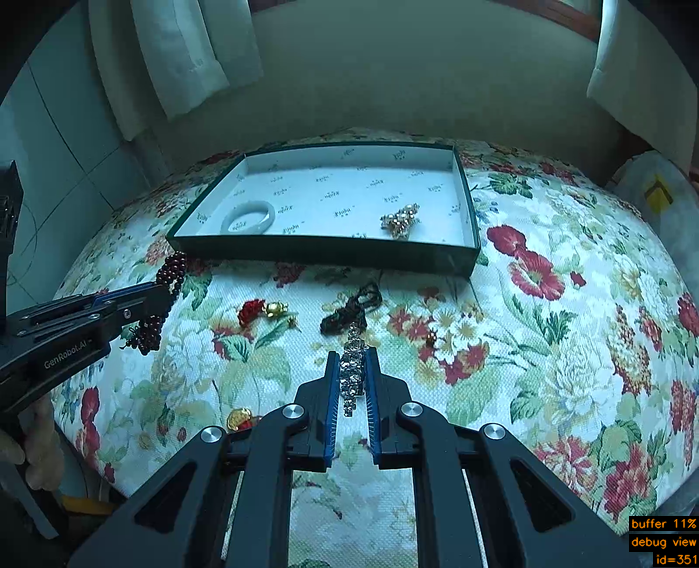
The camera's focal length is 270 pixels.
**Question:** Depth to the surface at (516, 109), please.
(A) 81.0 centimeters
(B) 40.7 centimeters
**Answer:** (B)

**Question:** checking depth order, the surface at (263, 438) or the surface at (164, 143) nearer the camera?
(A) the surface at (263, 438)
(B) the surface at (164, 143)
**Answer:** (A)

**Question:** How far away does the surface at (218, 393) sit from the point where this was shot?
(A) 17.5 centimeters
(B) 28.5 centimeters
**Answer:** (A)

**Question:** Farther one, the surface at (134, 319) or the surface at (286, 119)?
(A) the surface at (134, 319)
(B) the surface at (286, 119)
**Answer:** (B)

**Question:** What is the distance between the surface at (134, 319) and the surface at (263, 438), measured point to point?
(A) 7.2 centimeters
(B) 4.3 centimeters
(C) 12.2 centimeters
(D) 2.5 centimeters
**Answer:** (C)

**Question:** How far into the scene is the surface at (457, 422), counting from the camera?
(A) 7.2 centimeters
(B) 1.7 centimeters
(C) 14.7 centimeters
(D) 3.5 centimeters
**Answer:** (C)

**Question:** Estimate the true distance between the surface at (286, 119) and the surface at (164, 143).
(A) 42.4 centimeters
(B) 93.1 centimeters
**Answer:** (A)

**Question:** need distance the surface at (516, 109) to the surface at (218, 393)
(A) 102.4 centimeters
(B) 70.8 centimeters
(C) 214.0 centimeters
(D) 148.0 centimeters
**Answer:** (B)

